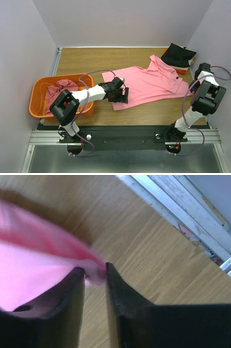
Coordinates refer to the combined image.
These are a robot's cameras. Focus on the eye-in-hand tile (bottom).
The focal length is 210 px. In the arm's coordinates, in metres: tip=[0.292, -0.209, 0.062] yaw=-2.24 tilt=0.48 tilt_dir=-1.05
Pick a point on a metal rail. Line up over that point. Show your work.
Metal rail: pixel (154, 185)
Going straight down, the gripper lands at: (90, 254)
Offset right in the picture ≈ 0.061 m
Offset up in the picture ≈ 0.047 m
Picture right, in the arm's axes = (cos(yaw), sin(yaw)) = (cos(-2.24), sin(-2.24)) = (-0.620, -0.784)
Picture up, in the arm's axes = (-sin(yaw), cos(yaw)) = (0.784, -0.620)
Move = offset right * picture right + offset up * picture up = 0.061 * (-0.620, -0.784) + 0.047 * (0.784, -0.620) = (-0.001, -0.077) m
Target = tip + move = (0.292, -0.209) + (-0.001, -0.077) = (0.291, -0.286) m
Distance to move = sqrt((-0.001)^2 + (-0.077)^2) = 0.077 m
Lined up before the move (within 0.02 m)? 0.077 >= 0.02, so no
